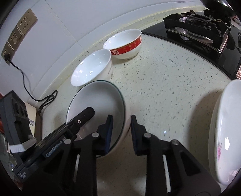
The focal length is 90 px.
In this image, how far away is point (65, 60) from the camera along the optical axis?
322 millimetres

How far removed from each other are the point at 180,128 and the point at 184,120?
13 millimetres

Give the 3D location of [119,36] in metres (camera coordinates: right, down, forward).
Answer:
(-0.008, -0.172, 0.239)

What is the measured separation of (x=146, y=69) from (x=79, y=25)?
0.309 m

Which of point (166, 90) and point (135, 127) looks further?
point (166, 90)

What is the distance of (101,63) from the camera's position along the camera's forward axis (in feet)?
0.723

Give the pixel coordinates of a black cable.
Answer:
[24, 84]

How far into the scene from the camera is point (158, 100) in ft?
0.471

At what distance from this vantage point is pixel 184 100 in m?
0.123

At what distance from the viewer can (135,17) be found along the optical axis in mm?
320

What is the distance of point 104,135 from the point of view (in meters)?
0.079

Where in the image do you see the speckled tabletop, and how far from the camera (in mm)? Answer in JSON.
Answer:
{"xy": [165, 84], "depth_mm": 153}

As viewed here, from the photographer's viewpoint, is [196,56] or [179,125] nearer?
[179,125]

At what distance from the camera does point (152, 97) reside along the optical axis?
152 mm

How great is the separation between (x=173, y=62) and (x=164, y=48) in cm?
6.2

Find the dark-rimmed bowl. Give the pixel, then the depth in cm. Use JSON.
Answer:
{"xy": [98, 102], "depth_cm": 14.7}

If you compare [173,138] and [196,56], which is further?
[196,56]

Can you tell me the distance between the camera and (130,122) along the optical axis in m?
0.103

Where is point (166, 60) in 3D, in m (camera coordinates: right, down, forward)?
(0.100, -0.075, 0.180)

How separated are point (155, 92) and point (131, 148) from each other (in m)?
0.101
